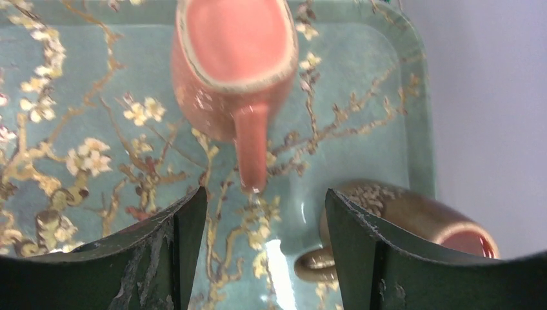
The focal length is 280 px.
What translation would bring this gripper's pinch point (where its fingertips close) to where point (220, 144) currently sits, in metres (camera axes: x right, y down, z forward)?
(-0.031, -0.029, 0.038)

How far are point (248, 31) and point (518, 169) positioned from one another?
23.4cm

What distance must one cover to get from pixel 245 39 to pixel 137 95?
109 millimetres

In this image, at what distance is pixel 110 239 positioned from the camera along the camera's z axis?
0.08 meters

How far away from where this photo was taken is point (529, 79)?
0.22 metres

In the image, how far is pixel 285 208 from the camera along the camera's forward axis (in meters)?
0.20

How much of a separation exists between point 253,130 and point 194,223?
0.160 feet

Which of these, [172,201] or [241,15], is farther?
[172,201]

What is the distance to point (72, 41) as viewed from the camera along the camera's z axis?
0.560 ft

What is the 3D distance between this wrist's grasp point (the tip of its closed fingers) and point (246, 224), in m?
0.05

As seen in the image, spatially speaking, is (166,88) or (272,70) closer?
(272,70)

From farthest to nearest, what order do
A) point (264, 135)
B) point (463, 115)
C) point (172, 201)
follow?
1. point (463, 115)
2. point (172, 201)
3. point (264, 135)

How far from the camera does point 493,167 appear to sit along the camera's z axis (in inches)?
8.46

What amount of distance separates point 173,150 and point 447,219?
0.519 ft

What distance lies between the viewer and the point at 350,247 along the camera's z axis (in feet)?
0.34

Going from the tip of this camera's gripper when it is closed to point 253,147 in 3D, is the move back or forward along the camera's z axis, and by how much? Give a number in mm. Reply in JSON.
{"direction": "back", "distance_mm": 25}

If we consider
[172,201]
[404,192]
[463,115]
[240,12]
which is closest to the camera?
[240,12]

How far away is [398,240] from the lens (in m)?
0.08

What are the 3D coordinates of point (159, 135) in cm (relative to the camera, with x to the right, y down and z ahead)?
(-7.4, -1.4, 18.0)

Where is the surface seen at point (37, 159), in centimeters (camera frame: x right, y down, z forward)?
(-14.4, 0.2, 16.8)

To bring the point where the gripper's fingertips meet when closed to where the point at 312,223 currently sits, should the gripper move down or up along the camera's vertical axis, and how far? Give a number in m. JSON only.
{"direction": "down", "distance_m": 0.027}

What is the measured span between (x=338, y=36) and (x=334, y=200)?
13.2 centimetres

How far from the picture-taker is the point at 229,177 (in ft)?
0.62

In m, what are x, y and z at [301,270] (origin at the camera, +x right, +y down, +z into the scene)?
(0.017, 0.070, 0.173)

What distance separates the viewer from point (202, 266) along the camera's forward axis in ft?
0.61

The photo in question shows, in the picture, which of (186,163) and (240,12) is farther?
(186,163)

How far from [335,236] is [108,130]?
0.15 m
